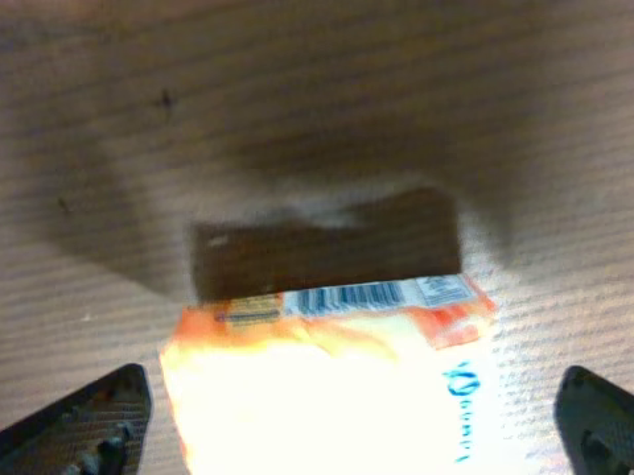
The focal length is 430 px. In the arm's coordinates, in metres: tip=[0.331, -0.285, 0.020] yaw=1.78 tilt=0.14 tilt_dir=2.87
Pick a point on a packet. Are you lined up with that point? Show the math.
Packet: at (329, 378)
Where the gripper would land: (350, 389)
Gap right in the image ≈ -0.005 m
Gap up in the image ≈ 0.007 m
Image right, in the arm's axes = (cos(yaw), sin(yaw)) = (cos(1.78), sin(1.78)) = (-0.208, 0.978)
Image up, in the arm's axes = (-sin(yaw), cos(yaw)) = (-0.978, -0.208)
Move = gap right × image right + gap up × image up = -0.005 × (-0.208, 0.978) + 0.007 × (-0.978, -0.208) = (-0.006, -0.006) m
New position = tip + move = (0.331, -0.285) + (-0.006, -0.006) = (0.325, -0.291) m
Length of the move = √((-0.006)² + (-0.006)²) = 0.008 m
Lined up (within 0.02 m)? 0.008 < 0.02, so yes
